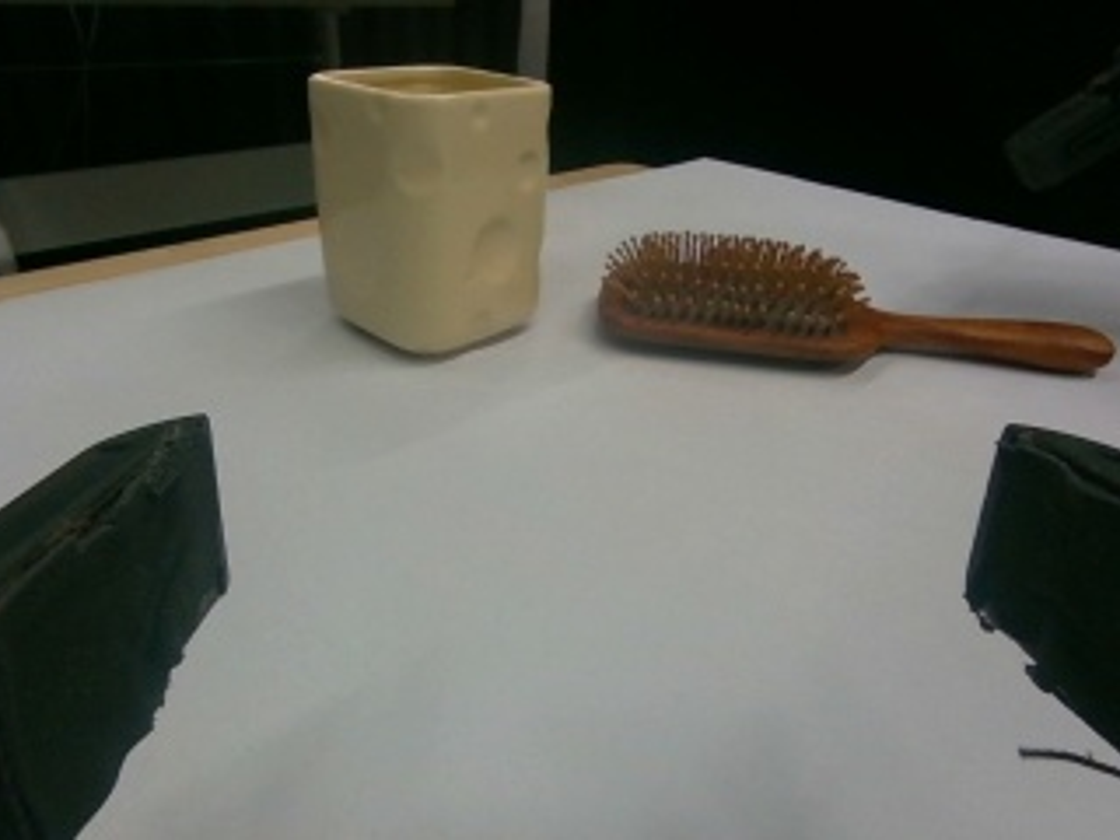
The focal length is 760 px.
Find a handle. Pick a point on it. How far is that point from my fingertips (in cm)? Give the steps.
Where the fingertips would meet: pixel (589, 471), depth ≈ 11.4 cm
Handle: pixel (1048, 344), depth ≈ 35.0 cm
Forward = object depth - fingertip depth = 35.0 - 11.4 = 23.6 cm
Right of the fingertips ≈ 23.3 cm
Down from the fingertips ≈ -4.3 cm
Straight-line distance = √(forward² + right² + down²) = √(23.6² + 23.3² + (-4.3)²) = 33.4 cm
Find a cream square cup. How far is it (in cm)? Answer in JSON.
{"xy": [428, 131], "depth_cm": 28.5}
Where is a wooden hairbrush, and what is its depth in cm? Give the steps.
Location: (750, 295)
Opposite edges: (602, 278), (1106, 337)
Span in pixels = √((1106 - 602)² + (337 - 278)²) = 507 px
True span ≈ 23.6 cm
Distance = focal length · true span / span in pixels = 760 · 23.6 / 507 = 35.4 cm
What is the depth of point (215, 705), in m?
0.181
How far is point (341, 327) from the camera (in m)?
0.370
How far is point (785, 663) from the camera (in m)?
0.199
